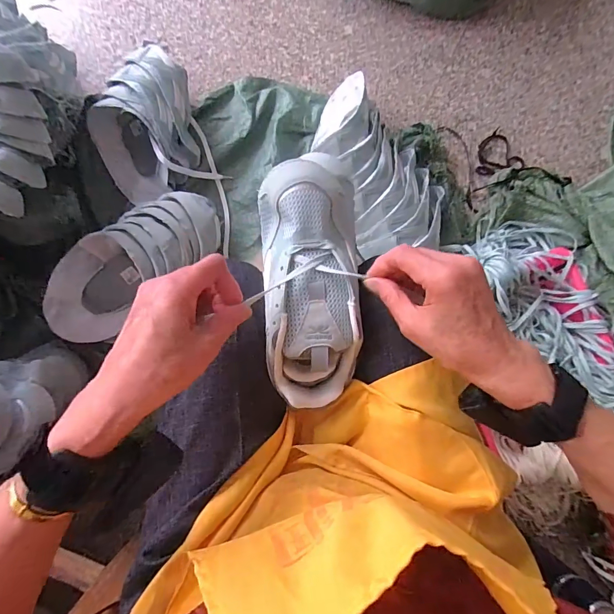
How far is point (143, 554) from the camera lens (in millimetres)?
332

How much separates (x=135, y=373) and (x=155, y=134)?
25.13 inches

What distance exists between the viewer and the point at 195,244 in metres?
0.71

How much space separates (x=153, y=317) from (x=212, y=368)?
0.397 feet

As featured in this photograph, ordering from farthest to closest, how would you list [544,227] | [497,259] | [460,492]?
[544,227] > [497,259] > [460,492]

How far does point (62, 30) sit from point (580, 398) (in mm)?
1171

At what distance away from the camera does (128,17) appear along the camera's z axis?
0.86m

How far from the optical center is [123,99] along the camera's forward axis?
0.69 meters

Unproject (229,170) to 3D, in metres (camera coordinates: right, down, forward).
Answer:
(-0.171, -0.301, 0.807)

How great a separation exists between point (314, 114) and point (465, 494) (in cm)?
77.9

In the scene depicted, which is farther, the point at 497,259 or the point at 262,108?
the point at 262,108

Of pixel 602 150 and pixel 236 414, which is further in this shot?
pixel 602 150

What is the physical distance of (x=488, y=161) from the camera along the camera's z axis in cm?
82.1

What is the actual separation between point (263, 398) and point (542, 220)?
728 millimetres

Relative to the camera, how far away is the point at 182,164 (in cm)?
75.7

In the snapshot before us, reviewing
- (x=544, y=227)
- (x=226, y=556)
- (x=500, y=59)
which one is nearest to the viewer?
(x=226, y=556)

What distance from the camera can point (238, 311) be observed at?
11.99 inches

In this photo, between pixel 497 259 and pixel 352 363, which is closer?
pixel 352 363

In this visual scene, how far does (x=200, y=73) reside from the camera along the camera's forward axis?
83.6cm

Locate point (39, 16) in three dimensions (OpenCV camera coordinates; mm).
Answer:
(-615, -667, 843)

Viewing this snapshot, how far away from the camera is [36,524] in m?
0.22

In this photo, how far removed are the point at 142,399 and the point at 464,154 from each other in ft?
2.79

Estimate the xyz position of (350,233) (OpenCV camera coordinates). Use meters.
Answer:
(0.049, -0.083, 0.414)
